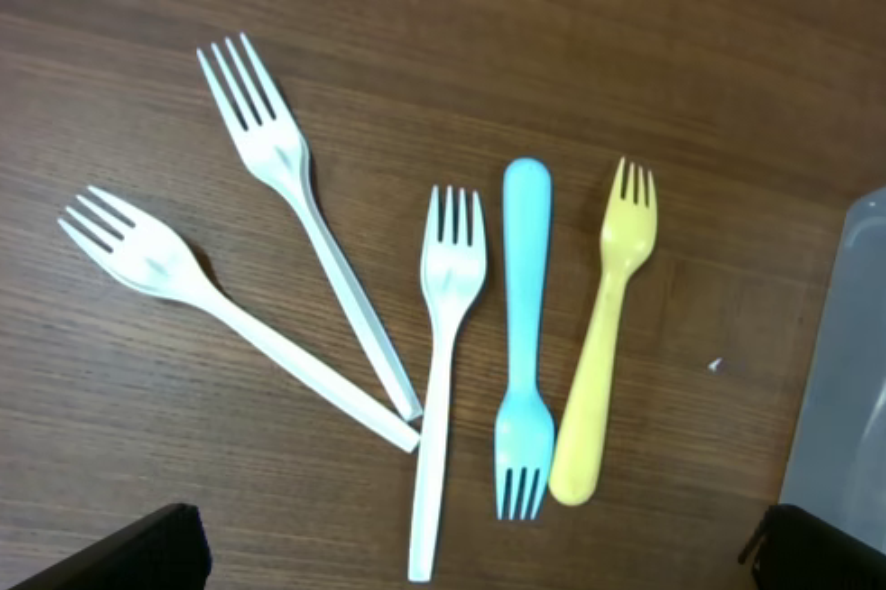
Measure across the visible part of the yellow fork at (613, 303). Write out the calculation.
Real span ≈ 16.0 cm
Edge pixels: (572, 506), (642, 167)
Span in the image = √((642 - 572)² + (506 - 167)²) = 346 px
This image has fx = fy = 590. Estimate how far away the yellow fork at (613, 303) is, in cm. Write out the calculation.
Distance = focal length · real span / span in the image = 590 · 16.0 / 346 = 27.3 cm
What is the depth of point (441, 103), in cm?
26.7
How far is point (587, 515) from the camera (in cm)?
25.6
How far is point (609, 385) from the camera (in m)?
0.259
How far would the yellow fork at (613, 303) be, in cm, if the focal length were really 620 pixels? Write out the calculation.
Distance = focal length · real span / span in the image = 620 · 16.0 / 346 = 28.7 cm
